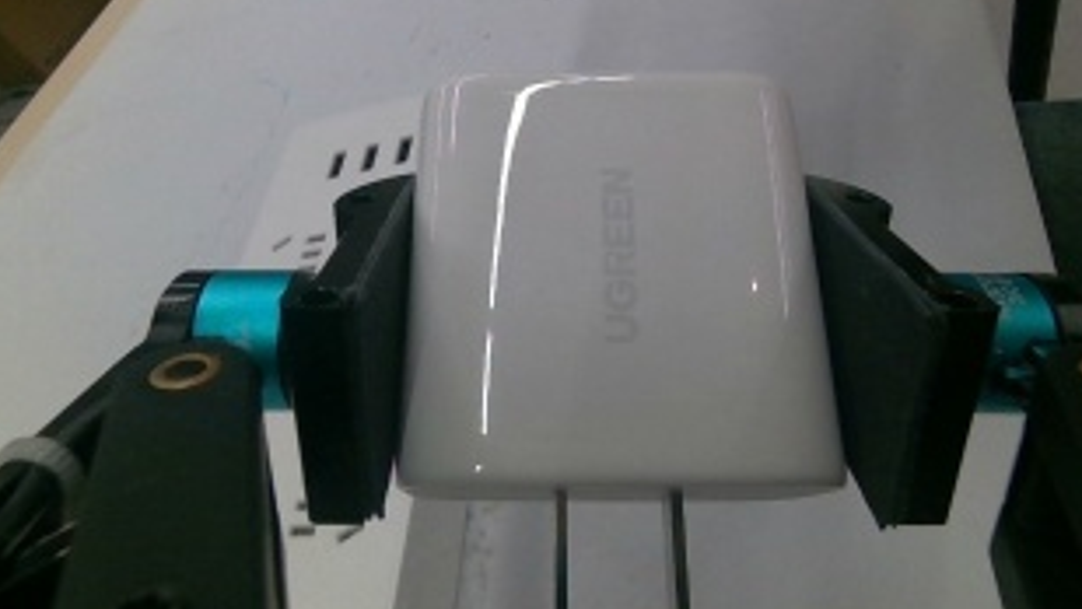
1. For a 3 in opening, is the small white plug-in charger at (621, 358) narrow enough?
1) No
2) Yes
2)
